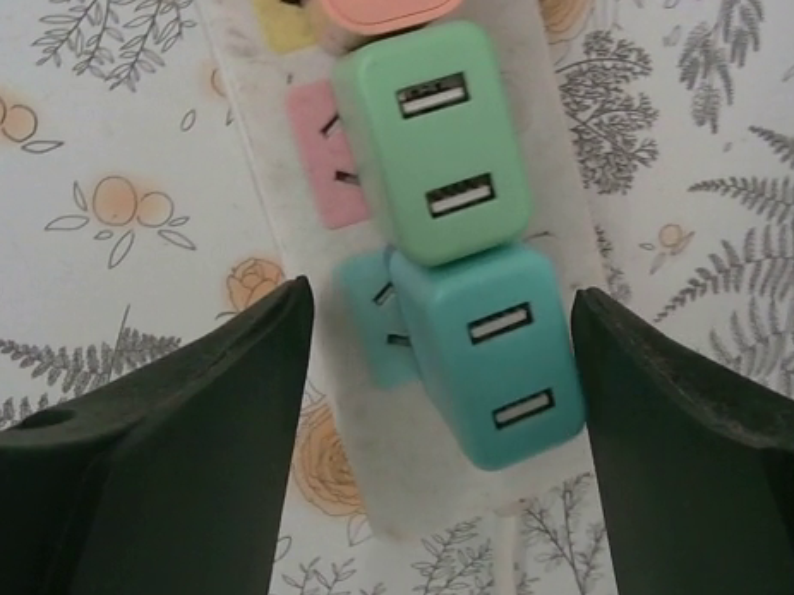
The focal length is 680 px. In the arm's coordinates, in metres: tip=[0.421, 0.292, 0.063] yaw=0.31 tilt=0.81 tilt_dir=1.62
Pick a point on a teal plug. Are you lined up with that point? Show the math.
Teal plug: at (487, 354)
Going straight down, the gripper lands at: (441, 300)
Error right in the picture: about 0.001 m
Error up in the picture: about -0.004 m
Picture right, in the arm's axes = (cos(yaw), sin(yaw)) = (cos(0.31), sin(0.31)) = (0.952, 0.305)
Picture up, in the arm's axes = (-sin(yaw), cos(yaw)) = (-0.305, 0.952)
Move = error right * picture right + error up * picture up = 0.001 * (0.952, 0.305) + (-0.004) * (-0.305, 0.952) = (0.002, -0.004) m
Target = tip + move = (0.421, 0.292) + (0.002, -0.004) = (0.423, 0.288) m
Length of the move = sqrt(0.002^2 + (-0.004)^2) = 0.004 m
Lined up (within 0.02 m)? 0.004 < 0.02, so yes
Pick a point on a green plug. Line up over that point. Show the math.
Green plug: at (438, 139)
Going straight down, the gripper lands at: (441, 300)
Error right in the picture: about -0.009 m
Error up in the picture: about 0.034 m
Picture right, in the arm's axes = (cos(yaw), sin(yaw)) = (cos(0.31), sin(0.31)) = (0.952, 0.305)
Picture up, in the arm's axes = (-sin(yaw), cos(yaw)) = (-0.305, 0.952)
Move = error right * picture right + error up * picture up = -0.009 * (0.952, 0.305) + 0.034 * (-0.305, 0.952) = (-0.019, 0.030) m
Target = tip + move = (0.421, 0.292) + (-0.019, 0.030) = (0.402, 0.322) m
Length of the move = sqrt((-0.019)^2 + 0.030^2) = 0.036 m
Lined up already (within 0.02 m)? 0.036 >= 0.02, so no
